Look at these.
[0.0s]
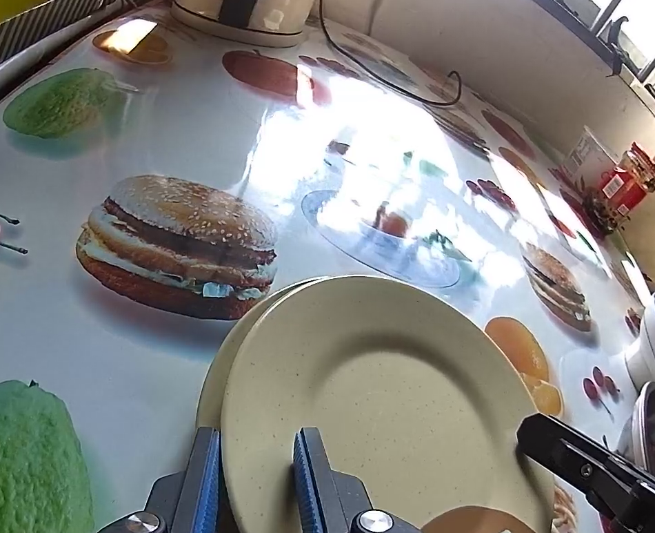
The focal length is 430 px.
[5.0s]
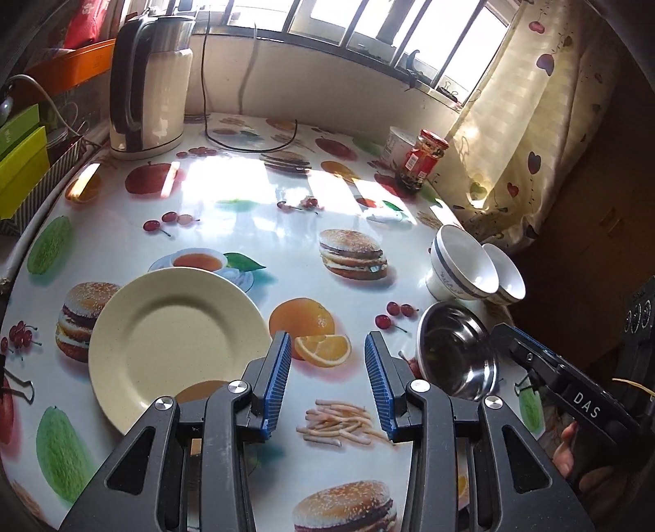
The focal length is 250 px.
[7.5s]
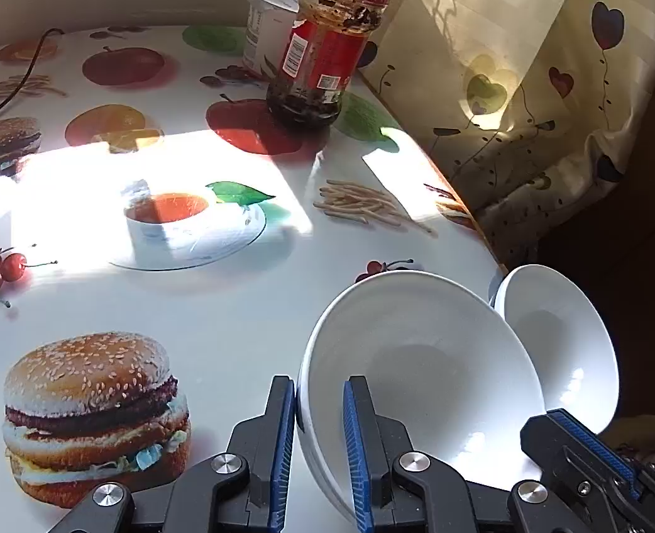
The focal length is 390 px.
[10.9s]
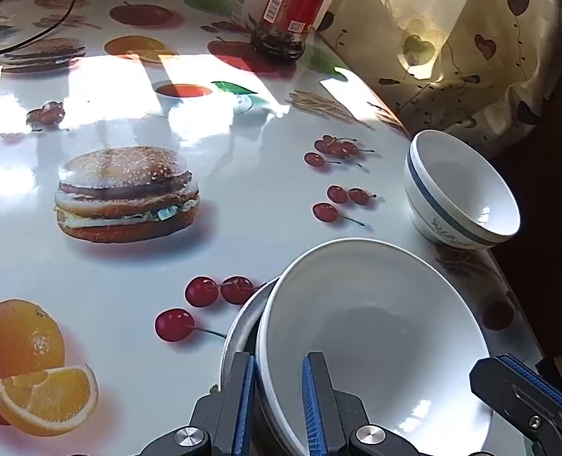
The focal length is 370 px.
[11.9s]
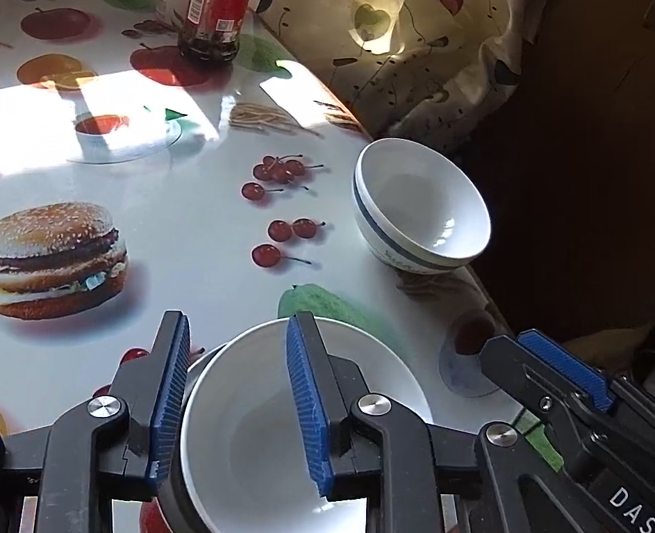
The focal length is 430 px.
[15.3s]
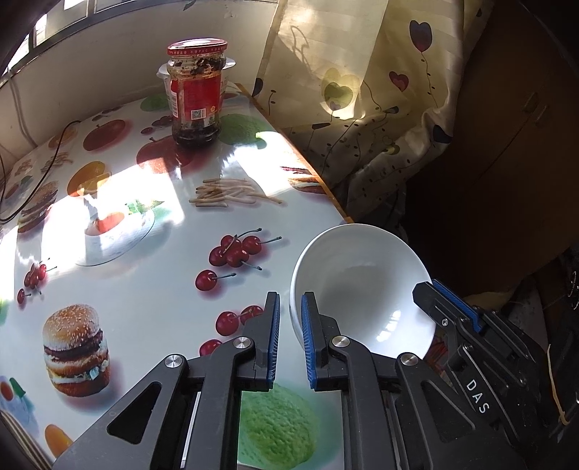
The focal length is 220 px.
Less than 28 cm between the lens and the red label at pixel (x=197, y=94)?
yes
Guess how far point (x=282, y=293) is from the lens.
18 cm
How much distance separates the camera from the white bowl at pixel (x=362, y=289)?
16 cm
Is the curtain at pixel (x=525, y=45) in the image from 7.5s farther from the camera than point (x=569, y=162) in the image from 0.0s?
no
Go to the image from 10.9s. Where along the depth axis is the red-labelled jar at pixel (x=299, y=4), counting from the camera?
35 cm
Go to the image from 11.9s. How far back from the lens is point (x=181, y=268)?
25 cm
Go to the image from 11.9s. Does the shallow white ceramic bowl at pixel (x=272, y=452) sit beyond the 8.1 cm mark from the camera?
yes
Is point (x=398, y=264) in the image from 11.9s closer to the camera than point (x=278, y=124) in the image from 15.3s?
yes
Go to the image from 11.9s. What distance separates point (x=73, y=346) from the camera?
20 cm
